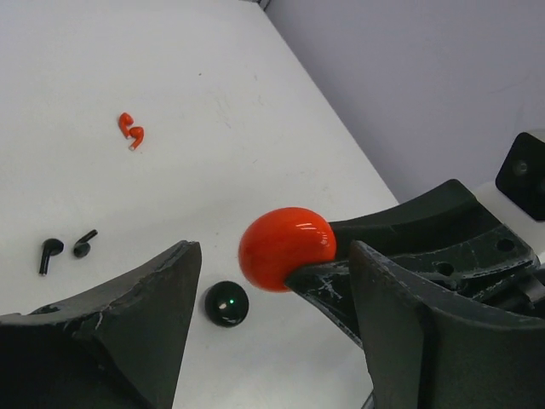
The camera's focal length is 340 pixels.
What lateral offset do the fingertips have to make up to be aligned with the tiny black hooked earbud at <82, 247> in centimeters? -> 17.7 cm left
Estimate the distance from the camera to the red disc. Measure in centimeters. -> 15.3 cm
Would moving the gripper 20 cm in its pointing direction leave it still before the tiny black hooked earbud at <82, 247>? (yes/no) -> No
